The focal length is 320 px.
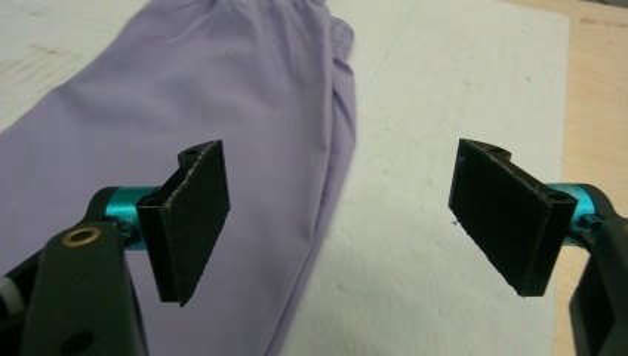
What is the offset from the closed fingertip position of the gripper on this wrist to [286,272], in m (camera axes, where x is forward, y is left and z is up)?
(0.032, 0.021, -0.036)

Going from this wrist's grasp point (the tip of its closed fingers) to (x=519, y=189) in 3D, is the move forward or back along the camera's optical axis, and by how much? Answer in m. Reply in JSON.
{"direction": "back", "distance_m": 0.036}

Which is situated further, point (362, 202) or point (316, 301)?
point (362, 202)

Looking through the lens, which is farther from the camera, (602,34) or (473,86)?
(602,34)

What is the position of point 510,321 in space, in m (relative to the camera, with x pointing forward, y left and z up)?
(0.131, -0.081, -0.059)

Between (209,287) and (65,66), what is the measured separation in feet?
0.703

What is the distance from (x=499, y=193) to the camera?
0.082m

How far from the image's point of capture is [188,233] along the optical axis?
8.2 cm

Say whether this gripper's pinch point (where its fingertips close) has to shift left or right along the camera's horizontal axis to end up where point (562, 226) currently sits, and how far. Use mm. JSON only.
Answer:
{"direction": "right", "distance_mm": 44}

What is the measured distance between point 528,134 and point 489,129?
2.2 cm

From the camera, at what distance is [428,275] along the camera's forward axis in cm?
14.3

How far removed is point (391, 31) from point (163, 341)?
0.260 metres

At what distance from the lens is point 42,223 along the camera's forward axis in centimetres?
16.0

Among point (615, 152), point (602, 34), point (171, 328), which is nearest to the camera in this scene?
point (171, 328)

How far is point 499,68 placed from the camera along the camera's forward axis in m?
0.233

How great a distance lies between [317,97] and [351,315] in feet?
0.454

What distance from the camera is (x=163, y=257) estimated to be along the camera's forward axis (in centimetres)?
7.4

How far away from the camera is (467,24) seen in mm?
269

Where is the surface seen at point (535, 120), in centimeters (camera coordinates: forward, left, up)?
(20.0, -13.9, 3.6)

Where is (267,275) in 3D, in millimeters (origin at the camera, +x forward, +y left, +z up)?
(144, 21, -43)

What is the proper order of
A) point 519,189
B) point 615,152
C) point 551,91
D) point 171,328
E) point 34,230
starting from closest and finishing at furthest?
point 519,189 → point 171,328 → point 34,230 → point 615,152 → point 551,91

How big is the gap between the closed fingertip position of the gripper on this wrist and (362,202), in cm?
5.6

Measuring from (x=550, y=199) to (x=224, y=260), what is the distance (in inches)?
4.95

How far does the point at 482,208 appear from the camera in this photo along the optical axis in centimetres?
9.0

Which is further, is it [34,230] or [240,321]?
[34,230]

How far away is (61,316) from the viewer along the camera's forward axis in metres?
0.049
